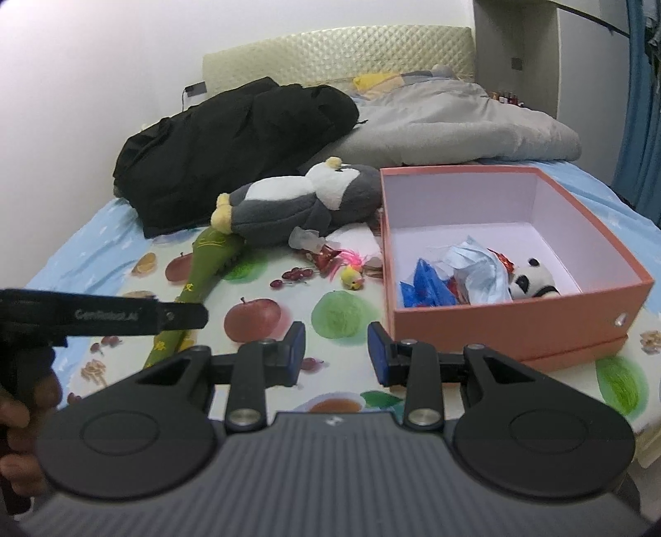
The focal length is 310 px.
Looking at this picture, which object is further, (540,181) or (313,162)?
(313,162)

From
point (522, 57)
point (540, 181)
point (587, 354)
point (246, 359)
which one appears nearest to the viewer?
point (246, 359)

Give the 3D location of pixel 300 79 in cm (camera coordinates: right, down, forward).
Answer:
(-22.6, -116.5, 177.3)

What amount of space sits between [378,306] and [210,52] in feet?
7.267

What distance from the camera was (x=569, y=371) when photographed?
0.265 m

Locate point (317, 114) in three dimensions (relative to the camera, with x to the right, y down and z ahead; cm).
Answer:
(-3.9, -31.9, 63.5)

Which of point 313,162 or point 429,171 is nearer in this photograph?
point 429,171

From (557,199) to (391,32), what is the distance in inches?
69.41

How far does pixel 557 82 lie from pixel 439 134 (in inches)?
56.69

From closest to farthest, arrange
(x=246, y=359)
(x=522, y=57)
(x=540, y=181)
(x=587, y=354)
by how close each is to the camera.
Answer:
(x=246, y=359) → (x=587, y=354) → (x=540, y=181) → (x=522, y=57)

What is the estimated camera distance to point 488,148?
74.6 cm

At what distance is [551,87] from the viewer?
135.5 cm

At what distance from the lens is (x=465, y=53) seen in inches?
61.73

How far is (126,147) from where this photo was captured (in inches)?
25.64

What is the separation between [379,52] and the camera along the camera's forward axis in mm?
1638

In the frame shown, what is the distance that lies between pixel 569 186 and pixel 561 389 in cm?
80.2

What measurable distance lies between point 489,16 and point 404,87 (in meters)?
1.082

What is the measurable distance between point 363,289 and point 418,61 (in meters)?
1.834

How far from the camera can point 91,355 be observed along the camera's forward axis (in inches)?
14.29

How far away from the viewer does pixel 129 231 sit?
27.31 inches

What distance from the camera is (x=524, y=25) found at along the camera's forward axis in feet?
4.416

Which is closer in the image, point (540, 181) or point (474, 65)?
point (540, 181)

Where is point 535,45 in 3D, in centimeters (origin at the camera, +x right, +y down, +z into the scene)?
(132.8, -140.4, 133.8)
